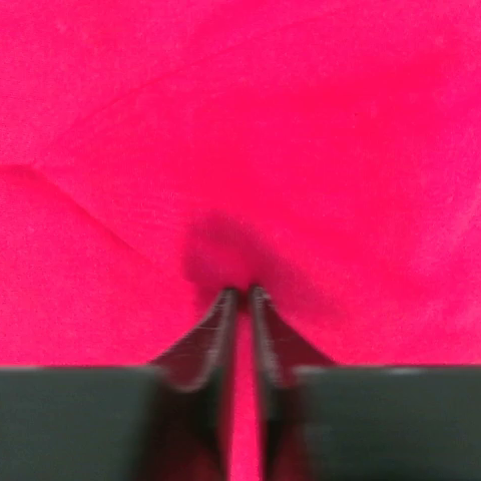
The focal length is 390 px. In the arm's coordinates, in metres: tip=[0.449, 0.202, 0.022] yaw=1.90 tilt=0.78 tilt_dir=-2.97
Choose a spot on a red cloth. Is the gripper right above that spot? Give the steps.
Red cloth: at (356, 157)
Spot straight below the gripper: (243, 295)
Offset right in the picture ≈ 0.043 m
Offset up in the picture ≈ 0.053 m
Picture right, in the arm's axes = (cos(yaw), sin(yaw)) = (cos(1.90), sin(1.90)) = (-0.323, 0.946)
Picture up, in the arm's axes = (-sin(yaw), cos(yaw)) = (-0.946, -0.323)
Move = offset right * picture right + offset up * picture up = 0.043 * (-0.323, 0.946) + 0.053 * (-0.946, -0.323) = (-0.064, 0.024) m
Target = tip + move = (0.449, 0.202) + (-0.064, 0.024) = (0.385, 0.226) m
Distance to move = sqrt((-0.064)^2 + 0.024^2) = 0.068 m
Lined up (within 0.02 m)? 0.068 >= 0.02, so no
